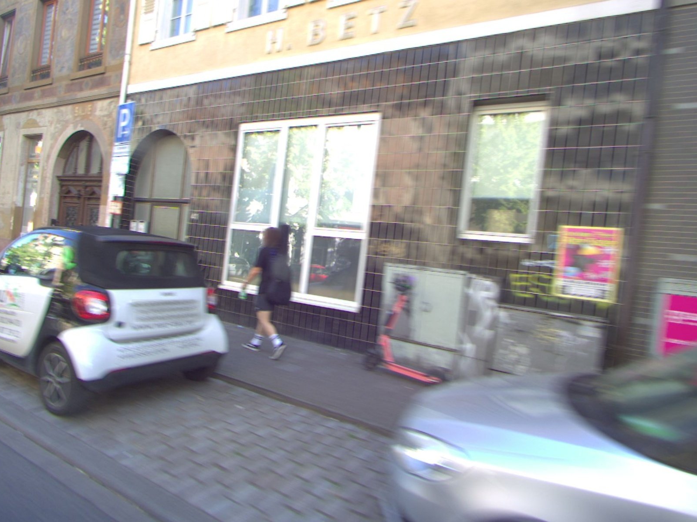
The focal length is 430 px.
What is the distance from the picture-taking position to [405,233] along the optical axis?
633 cm

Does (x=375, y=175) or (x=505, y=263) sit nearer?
(x=505, y=263)

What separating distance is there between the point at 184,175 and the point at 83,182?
12.3ft

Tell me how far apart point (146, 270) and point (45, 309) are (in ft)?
2.80

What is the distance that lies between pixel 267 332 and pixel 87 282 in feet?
10.2

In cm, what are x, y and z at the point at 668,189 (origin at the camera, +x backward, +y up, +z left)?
(-494, 77, -355)

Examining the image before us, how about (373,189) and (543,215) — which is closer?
(543,215)

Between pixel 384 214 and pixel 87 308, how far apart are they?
13.8 ft

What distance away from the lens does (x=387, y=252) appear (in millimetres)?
6434

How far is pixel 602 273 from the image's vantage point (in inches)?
203

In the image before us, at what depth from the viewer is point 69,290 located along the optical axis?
345 cm

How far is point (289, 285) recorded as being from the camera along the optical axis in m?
5.78

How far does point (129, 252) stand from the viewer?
371 cm

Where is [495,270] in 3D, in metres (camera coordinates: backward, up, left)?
(-5.71, -0.12, -1.92)

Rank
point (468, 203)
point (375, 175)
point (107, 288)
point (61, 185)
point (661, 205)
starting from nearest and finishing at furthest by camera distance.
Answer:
1. point (107, 288)
2. point (661, 205)
3. point (468, 203)
4. point (375, 175)
5. point (61, 185)

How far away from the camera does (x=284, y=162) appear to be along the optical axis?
24.9 feet

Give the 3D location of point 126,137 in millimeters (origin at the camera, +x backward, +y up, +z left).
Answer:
(-6488, 1820, 3390)

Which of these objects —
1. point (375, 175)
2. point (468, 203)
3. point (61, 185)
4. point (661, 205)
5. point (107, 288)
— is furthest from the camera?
point (61, 185)

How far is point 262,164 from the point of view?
7944 mm

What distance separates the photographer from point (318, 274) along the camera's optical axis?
7166mm

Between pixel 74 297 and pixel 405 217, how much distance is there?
171 inches

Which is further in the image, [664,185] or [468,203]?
[468,203]

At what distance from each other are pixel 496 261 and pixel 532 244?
499 mm
